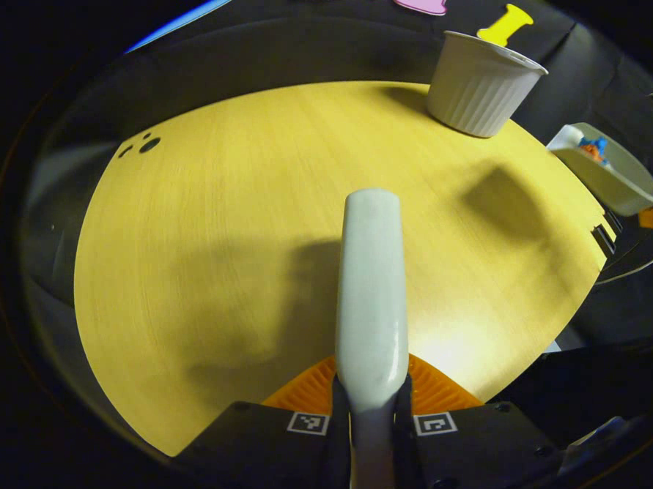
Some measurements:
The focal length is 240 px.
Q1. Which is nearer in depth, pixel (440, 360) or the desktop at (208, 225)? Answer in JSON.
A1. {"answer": "pixel (440, 360)"}

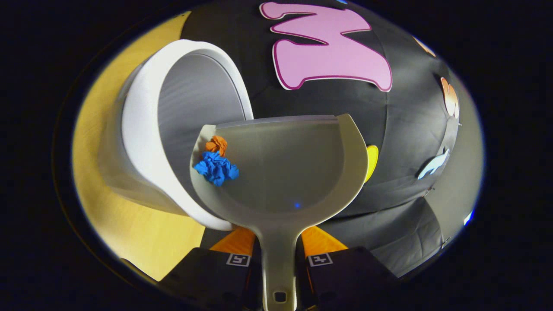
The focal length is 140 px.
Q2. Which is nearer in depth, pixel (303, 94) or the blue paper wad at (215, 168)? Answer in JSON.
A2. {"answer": "blue paper wad at (215, 168)"}

